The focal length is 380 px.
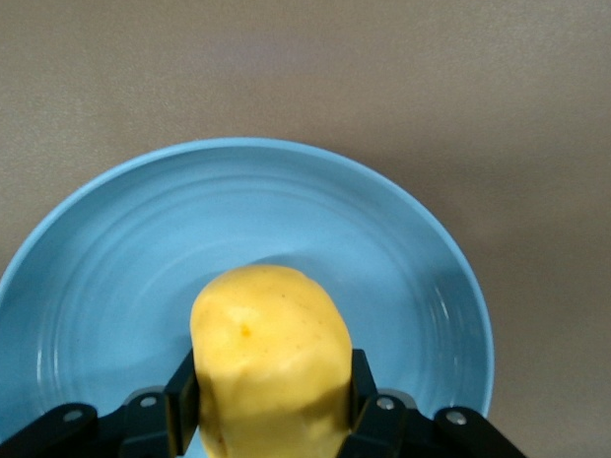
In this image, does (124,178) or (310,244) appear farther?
(310,244)

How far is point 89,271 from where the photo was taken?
15.3 cm

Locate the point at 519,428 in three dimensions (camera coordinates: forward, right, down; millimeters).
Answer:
(186, 105, 99)

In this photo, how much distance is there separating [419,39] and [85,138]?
139 millimetres

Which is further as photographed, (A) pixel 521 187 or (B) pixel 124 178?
(A) pixel 521 187

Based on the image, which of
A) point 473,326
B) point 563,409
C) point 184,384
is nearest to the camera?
point 184,384

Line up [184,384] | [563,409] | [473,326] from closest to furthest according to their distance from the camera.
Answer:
[184,384]
[473,326]
[563,409]

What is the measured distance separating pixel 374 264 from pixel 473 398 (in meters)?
0.07

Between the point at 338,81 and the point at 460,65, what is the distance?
0.05 m

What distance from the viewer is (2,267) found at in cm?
15.7

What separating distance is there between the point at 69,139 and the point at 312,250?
0.11 metres

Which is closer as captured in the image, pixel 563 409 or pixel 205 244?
pixel 205 244

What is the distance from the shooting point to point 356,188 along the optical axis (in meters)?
0.15

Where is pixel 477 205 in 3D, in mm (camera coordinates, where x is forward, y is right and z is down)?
(165, 75, -10)

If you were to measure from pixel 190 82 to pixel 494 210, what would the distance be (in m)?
0.14

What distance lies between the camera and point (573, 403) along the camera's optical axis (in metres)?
0.18

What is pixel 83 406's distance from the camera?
0.356 feet

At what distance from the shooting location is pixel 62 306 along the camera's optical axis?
0.15 meters

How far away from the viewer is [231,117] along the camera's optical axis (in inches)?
5.99

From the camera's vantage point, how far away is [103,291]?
0.16 metres

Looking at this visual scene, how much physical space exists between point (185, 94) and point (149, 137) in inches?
0.89

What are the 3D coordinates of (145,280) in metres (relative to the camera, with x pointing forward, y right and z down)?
(0.160, -0.067, 0.022)

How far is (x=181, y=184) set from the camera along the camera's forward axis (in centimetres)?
14.7
